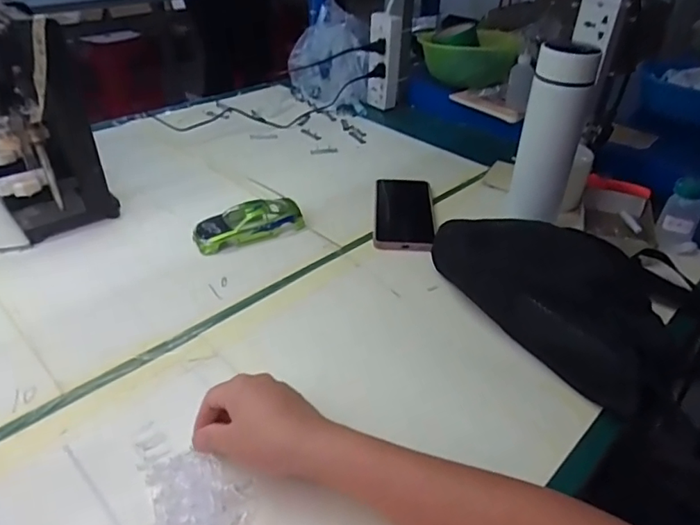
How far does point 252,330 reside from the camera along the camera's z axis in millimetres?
526

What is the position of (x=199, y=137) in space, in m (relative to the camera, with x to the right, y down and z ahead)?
(-0.233, -0.195, 0.836)

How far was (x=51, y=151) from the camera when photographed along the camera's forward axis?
0.615 meters

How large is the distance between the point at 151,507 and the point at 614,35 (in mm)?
701

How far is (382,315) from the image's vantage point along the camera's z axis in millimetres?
544

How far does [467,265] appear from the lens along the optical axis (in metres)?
0.534

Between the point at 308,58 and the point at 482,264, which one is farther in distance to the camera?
the point at 308,58

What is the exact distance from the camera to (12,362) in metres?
0.484

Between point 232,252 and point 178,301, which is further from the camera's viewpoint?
point 232,252

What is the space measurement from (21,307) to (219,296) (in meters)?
0.191

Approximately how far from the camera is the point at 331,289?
1.886ft

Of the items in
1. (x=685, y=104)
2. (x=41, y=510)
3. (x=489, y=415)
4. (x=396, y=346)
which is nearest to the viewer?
(x=41, y=510)

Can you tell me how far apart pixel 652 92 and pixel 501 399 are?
26.23 inches

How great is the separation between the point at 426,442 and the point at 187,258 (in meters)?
0.340

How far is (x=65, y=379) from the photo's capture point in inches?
18.55

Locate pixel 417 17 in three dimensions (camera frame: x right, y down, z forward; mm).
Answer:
(159, -577, 1244)

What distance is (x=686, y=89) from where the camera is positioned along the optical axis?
0.787 m

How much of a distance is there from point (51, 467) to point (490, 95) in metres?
0.801

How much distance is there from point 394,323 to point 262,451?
0.692 ft

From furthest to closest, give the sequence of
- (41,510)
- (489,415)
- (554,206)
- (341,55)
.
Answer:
(341,55)
(554,206)
(489,415)
(41,510)

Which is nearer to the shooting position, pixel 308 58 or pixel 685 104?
pixel 685 104

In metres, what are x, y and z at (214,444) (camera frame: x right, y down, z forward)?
(-0.097, 0.132, 0.388)

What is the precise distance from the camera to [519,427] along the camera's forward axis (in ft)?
1.402
